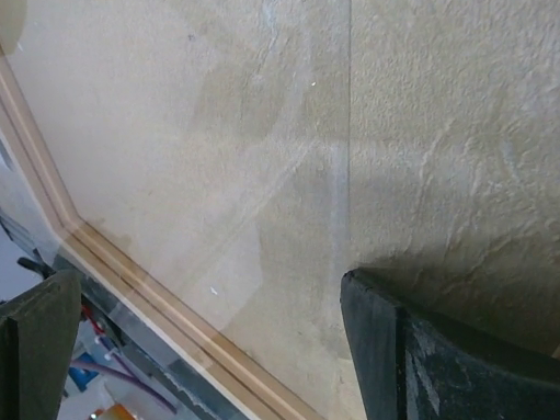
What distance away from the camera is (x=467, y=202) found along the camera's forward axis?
4.29 inches

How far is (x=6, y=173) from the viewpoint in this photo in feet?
1.522

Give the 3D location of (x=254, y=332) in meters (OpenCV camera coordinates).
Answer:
(-0.013, 0.062, 0.238)

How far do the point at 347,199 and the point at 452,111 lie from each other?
42mm

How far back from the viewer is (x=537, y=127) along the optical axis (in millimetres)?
91

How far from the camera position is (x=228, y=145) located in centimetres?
15.9

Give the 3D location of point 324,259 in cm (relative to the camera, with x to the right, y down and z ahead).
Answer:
(1.4, 1.6, 15.9)

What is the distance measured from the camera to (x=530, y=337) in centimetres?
11.8

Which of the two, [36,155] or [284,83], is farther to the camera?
[36,155]

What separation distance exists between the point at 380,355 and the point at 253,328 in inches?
4.91

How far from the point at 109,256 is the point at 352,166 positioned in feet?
0.840

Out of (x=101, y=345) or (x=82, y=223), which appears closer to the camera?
(x=82, y=223)

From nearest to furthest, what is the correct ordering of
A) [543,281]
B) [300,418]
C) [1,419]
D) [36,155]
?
[1,419] < [543,281] < [300,418] < [36,155]

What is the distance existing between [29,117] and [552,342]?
30.5cm

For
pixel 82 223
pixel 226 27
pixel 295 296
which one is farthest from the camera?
pixel 82 223

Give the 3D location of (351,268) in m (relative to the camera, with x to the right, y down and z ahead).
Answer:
(0.021, 0.018, 0.151)

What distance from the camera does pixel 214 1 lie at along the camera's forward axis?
12.6 centimetres

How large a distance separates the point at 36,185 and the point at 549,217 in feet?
1.048

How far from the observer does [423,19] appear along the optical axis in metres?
0.093

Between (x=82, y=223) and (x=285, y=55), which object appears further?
(x=82, y=223)

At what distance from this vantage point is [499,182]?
0.101 meters

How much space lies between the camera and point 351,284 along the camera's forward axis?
5.67 inches

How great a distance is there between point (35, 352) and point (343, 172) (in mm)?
89
